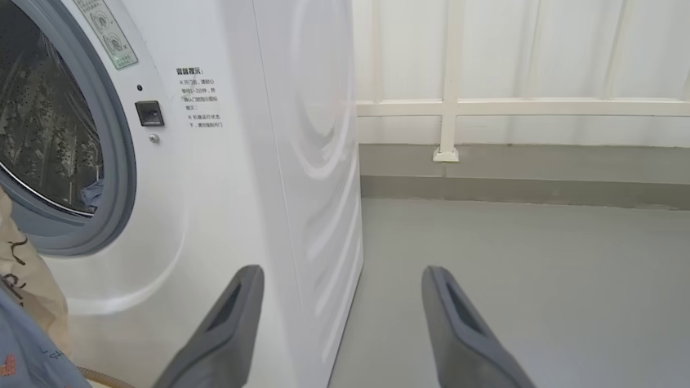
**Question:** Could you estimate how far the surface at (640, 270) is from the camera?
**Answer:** It's about 76.3 cm away.

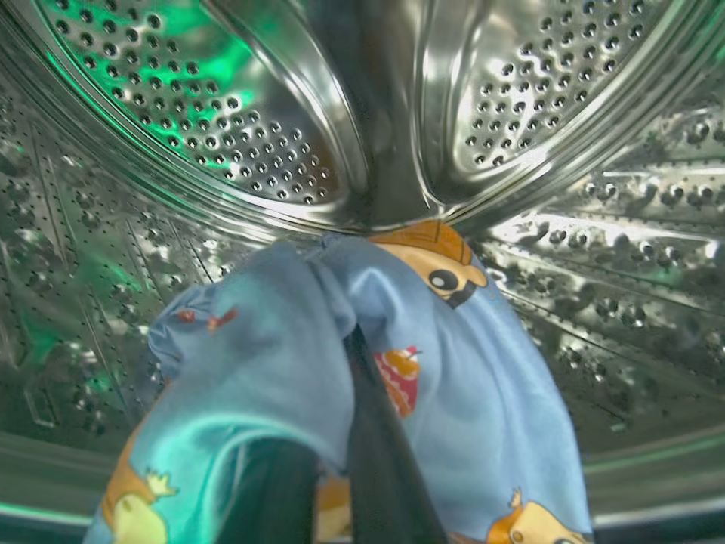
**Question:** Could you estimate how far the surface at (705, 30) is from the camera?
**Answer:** It's about 22.0 cm away.

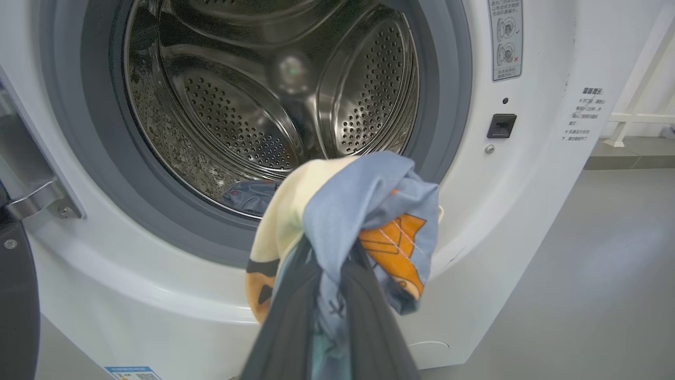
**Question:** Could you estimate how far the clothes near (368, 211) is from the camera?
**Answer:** It's about 8.6 cm away.

